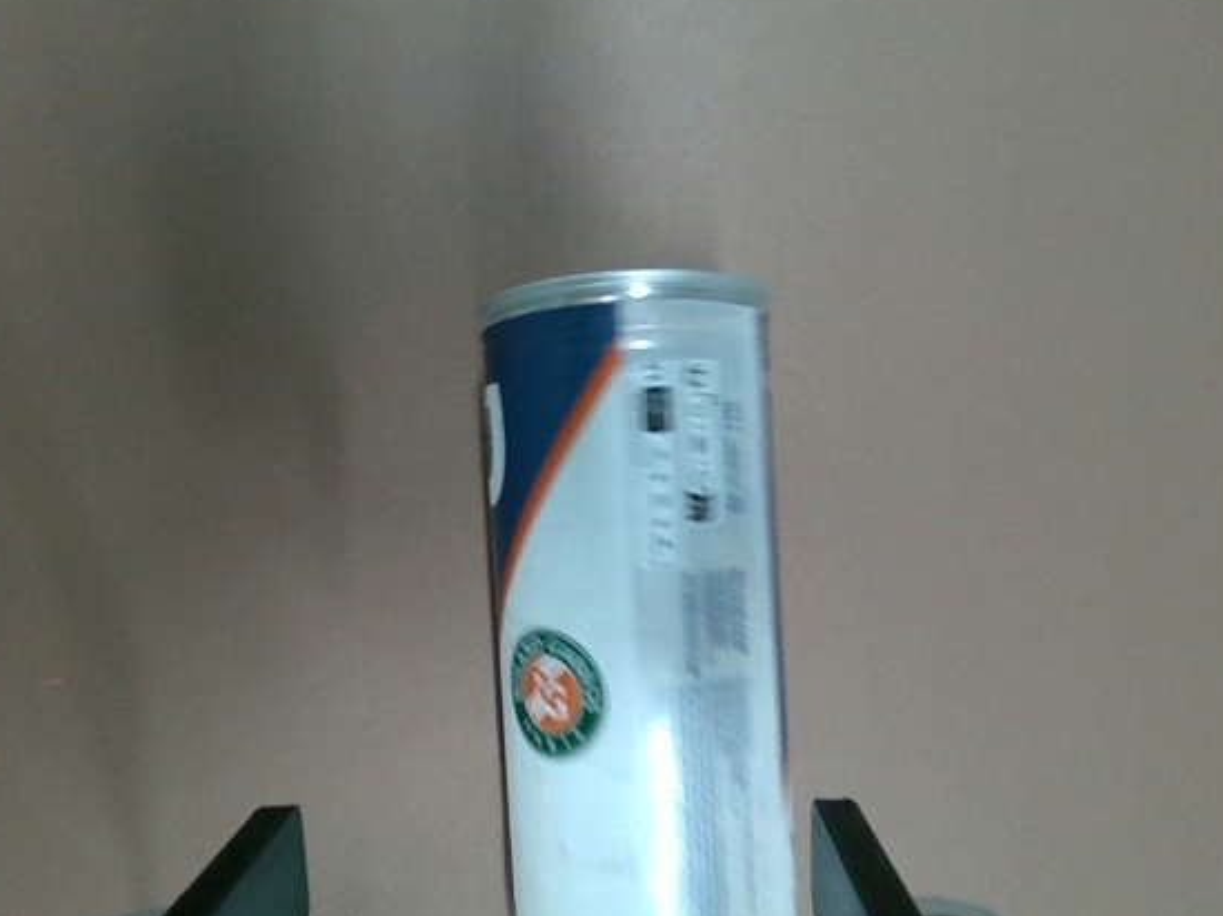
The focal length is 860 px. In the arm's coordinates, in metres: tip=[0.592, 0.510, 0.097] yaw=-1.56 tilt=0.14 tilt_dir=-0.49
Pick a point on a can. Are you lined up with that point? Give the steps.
Can: at (637, 676)
Going straight down, the gripper lands at: (559, 784)
Error right in the image ~ 0.016 m
Error up in the image ~ 0.023 m
Image right, in the arm's axes = (cos(yaw), sin(yaw)) = (cos(-1.56), sin(-1.56)) = (0.011, -1.000)
Image up, in the arm's axes = (-sin(yaw), cos(yaw)) = (1.000, 0.011)
Move = error right * image right + error up * image up = 0.016 * (0.011, -1.000) + 0.023 * (1.000, 0.011) = (0.023, -0.016) m
Target = tip + move = (0.592, 0.510) + (0.023, -0.016) = (0.615, 0.494) m
Length of the move = sqrt(0.023**2 + (-0.016)**2) = 0.028 m
Lined up (within 0.02 m)? 0.028 >= 0.02, so no
